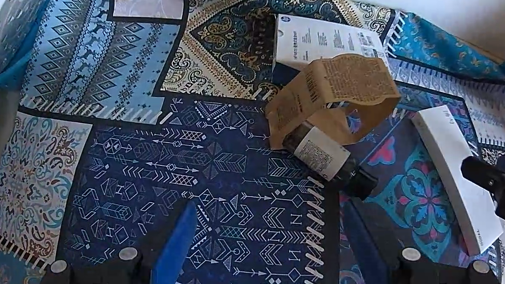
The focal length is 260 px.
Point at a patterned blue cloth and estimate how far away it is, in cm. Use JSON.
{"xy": [202, 185], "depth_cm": 19.6}
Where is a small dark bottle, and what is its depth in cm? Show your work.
Position in the image: (325, 160)
Endpoints: (292, 132), (371, 191)
Size in pixels = sqrt((371 - 292)^2 + (191 - 132)^2) = 99 px
Real size ≈ 7.6 cm
Depth = focal length * real size / size in pixels = 260 * 7.6 / 99 = 20.0 cm
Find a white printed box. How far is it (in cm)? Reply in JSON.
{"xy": [325, 41], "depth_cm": 24.2}
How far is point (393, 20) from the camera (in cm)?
27.1
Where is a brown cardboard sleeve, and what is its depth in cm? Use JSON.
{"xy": [333, 101], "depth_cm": 16.6}
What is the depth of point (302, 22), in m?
0.25
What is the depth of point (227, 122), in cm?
22.5
